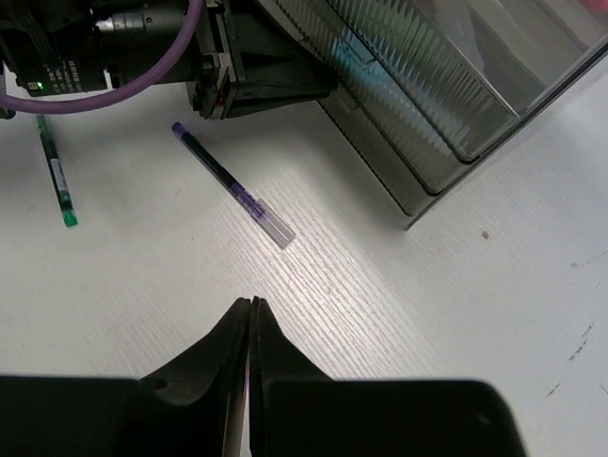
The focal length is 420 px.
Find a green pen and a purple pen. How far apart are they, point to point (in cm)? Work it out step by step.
Green pen: pixel (56, 171), depth ≈ 34.5 cm
Purple pen: pixel (232, 184), depth ≈ 34.4 cm
Difference in the image plane ≈ 14.7 cm
Depth difference = 34.5 - 34.4 = 0.1 cm
Straight-line distance = √(difference in the image plane² + depth difference²) = √(14.7² + 0.1²) = 14.7 cm
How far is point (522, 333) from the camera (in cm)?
32.2
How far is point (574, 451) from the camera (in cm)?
30.4
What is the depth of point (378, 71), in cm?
25.7
